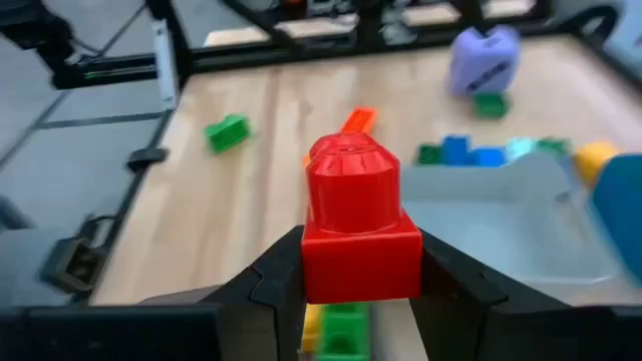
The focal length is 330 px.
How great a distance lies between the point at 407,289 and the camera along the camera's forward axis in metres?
0.090

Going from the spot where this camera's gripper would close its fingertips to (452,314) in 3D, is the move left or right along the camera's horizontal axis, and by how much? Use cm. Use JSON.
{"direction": "right", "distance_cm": 1.7}

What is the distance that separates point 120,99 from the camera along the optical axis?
2181mm

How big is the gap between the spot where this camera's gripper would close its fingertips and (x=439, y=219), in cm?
28.6

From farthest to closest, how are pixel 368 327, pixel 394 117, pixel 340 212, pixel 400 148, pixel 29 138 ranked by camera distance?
pixel 29 138, pixel 394 117, pixel 400 148, pixel 368 327, pixel 340 212

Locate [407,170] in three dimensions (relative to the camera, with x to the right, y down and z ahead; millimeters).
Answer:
(93, -12, 353)

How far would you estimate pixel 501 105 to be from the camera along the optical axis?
0.456m

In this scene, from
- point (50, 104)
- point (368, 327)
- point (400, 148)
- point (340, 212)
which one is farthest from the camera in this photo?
point (50, 104)

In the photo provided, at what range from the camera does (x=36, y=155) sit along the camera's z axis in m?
1.867

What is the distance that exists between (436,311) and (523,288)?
0.069ft

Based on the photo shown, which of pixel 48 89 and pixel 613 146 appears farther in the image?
pixel 48 89

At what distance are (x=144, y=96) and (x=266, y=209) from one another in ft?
7.163

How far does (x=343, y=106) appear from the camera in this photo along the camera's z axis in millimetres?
526

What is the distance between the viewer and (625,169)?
32.1cm

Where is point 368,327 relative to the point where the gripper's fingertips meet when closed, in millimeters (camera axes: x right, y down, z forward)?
(32, 116, 191)

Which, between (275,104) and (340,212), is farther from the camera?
(275,104)

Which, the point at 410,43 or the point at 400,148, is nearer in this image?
the point at 400,148

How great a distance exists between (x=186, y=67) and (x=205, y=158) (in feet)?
0.835

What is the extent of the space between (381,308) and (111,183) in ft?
5.803

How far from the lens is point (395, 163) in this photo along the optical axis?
91 mm

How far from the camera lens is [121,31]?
285.0cm

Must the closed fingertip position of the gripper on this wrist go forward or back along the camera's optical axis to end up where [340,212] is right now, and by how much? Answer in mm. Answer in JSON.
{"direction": "back", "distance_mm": 20}

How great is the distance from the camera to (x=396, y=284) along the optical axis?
0.293 feet

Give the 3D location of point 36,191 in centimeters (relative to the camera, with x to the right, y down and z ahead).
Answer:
(-149.0, 4.6, 167.2)

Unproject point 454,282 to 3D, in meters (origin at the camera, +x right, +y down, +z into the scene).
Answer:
(0.028, 0.021, 0.068)

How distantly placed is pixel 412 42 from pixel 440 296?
2.042ft

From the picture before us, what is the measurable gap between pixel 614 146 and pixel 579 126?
0.158 ft
